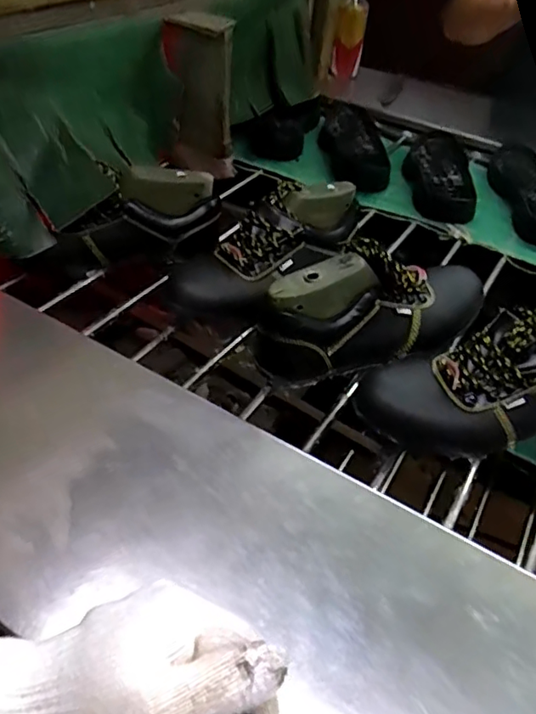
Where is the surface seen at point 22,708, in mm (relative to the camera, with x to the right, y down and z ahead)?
(-108, 154, 249)

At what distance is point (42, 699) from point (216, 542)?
7.30 inches

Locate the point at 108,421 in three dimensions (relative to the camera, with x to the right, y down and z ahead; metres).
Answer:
(-0.141, 0.057, 0.492)

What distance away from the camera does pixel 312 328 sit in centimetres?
54.3

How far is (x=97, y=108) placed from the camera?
0.719 meters

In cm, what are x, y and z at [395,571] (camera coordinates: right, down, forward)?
(9.5, 16.1, 42.3)

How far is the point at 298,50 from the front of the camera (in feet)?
3.697

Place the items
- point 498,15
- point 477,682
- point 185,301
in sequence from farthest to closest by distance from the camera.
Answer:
1. point 498,15
2. point 185,301
3. point 477,682

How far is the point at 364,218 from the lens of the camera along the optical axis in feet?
2.858

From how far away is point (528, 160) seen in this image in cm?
100.0

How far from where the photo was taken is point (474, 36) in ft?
3.496

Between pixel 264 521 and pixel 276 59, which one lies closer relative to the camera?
pixel 264 521

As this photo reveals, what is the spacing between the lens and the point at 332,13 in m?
1.115

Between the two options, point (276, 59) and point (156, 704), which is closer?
point (156, 704)

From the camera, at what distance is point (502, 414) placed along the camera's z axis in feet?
1.686

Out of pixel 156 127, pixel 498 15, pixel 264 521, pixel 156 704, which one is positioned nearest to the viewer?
pixel 156 704

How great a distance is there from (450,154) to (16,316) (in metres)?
0.823

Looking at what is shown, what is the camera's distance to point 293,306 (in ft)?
1.737

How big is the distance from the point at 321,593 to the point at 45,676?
202 millimetres

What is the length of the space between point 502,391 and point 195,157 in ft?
1.869

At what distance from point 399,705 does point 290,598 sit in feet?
0.301

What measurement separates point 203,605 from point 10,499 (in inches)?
8.43

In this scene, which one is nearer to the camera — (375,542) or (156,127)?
(375,542)
